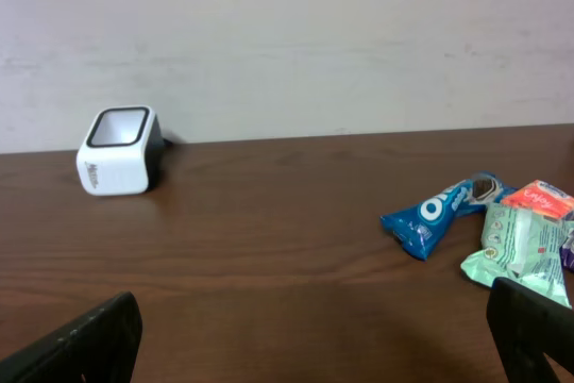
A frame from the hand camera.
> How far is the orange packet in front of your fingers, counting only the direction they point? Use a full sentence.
Projected onto the approach axis, the distance from the fingertips to the orange packet comes to 27 cm.
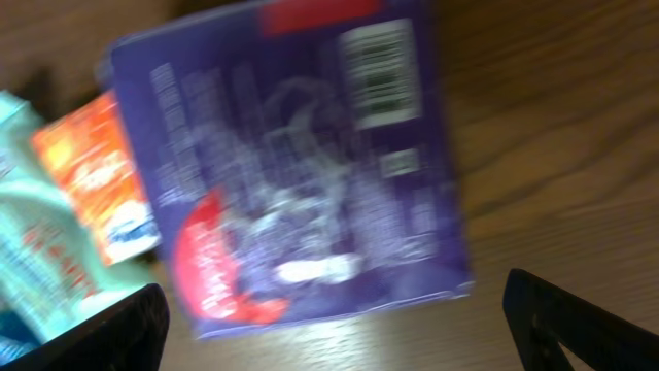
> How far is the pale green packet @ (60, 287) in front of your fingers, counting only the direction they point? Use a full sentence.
Projected onto the approach axis, the distance from the fingertips to the pale green packet @ (60, 287) comes to 6 cm.
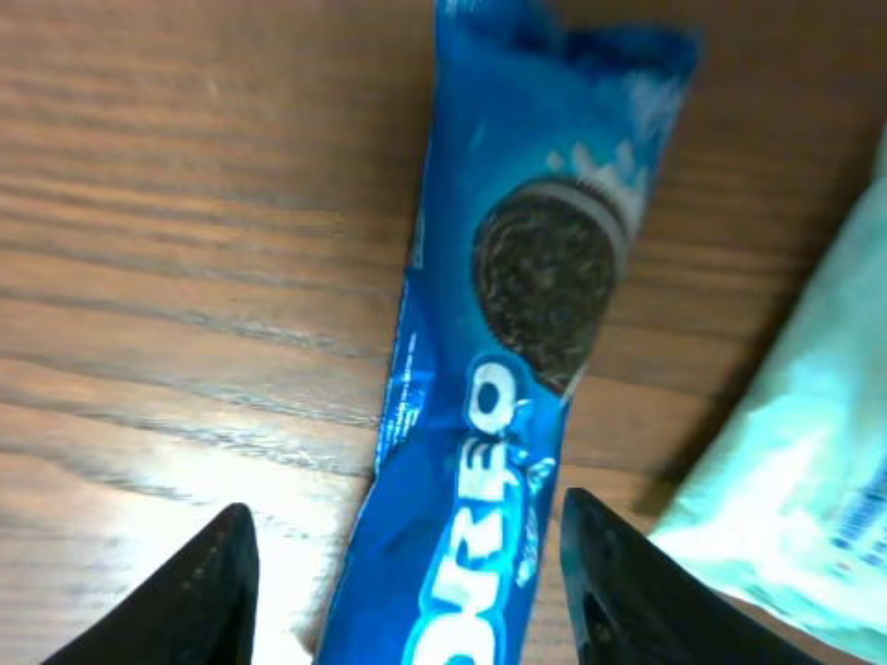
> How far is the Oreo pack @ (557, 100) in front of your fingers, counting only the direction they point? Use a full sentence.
Projected onto the approach axis, the distance from the fingertips to the Oreo pack @ (557, 100) comes to 5 cm.
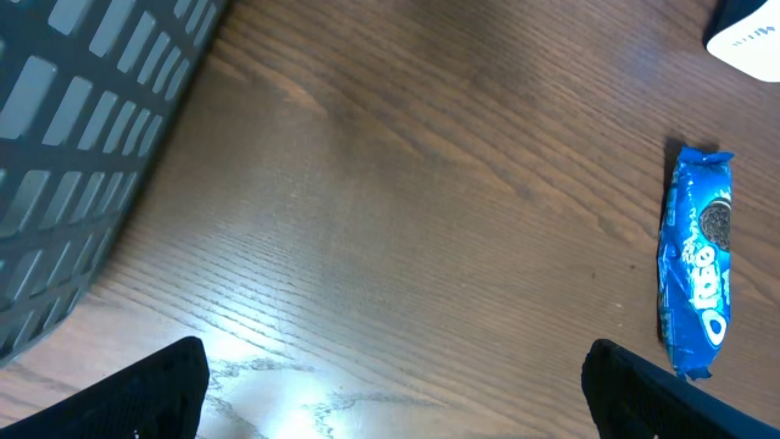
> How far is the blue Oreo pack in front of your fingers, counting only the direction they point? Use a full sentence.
Projected onto the approach axis, the distance from the fingertips to the blue Oreo pack comes to 21 cm.
